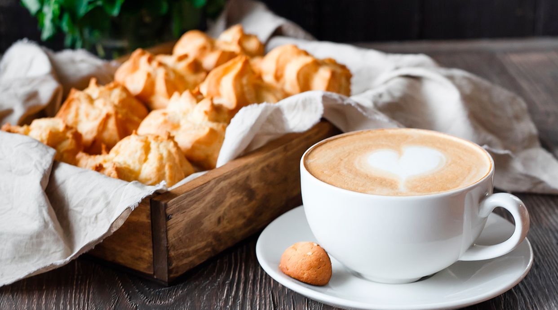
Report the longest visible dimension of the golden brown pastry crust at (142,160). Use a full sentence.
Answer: Lengthwise, the golden brown pastry crust at (142,160) comes in at around 2.8 inches.
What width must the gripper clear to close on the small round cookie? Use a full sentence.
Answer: Width-wise, the small round cookie comes in at 1.1 inches.
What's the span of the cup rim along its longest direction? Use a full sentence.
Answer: Taking its longest dimension, the cup rim measures about 4.0 inches.
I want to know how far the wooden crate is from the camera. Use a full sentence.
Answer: From where the picture was taken, the wooden crate is about 22.3 inches away.
